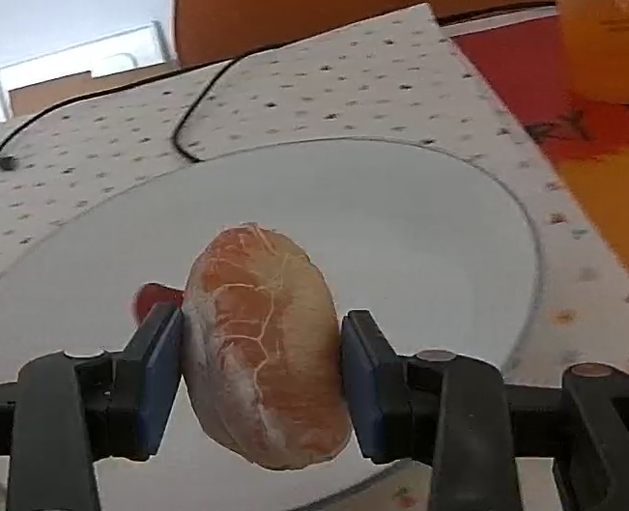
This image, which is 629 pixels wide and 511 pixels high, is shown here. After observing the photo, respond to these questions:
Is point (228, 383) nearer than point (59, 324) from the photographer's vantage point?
Yes

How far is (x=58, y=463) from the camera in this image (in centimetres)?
7.0

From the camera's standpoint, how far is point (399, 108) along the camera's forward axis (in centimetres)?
42.4

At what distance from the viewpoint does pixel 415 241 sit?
27.4cm

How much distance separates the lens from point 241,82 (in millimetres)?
517

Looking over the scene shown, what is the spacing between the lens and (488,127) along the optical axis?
370 millimetres

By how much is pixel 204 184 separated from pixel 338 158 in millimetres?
62

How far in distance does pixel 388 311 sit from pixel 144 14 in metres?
1.615

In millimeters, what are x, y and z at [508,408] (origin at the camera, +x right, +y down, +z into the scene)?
(25, 20, 91)

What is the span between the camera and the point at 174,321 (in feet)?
0.402

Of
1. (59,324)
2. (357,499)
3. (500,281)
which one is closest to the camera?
(357,499)

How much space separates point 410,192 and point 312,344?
174 mm

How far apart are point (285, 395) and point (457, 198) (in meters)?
0.169

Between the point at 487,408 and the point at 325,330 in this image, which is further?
the point at 325,330

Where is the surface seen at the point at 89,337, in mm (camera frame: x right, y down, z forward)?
(-88, 34, 276)

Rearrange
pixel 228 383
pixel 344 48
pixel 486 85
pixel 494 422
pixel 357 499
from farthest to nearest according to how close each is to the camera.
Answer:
pixel 344 48 → pixel 486 85 → pixel 357 499 → pixel 228 383 → pixel 494 422

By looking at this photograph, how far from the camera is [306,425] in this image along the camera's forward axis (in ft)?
0.375

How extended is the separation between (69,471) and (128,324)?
0.225 m

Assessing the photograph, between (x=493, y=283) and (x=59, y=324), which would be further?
(x=59, y=324)

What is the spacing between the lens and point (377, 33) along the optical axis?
543 mm

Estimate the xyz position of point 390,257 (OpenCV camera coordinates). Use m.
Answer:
(0.029, 0.001, 0.278)

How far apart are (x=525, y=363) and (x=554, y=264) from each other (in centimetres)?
5.4

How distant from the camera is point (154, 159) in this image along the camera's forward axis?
438 mm
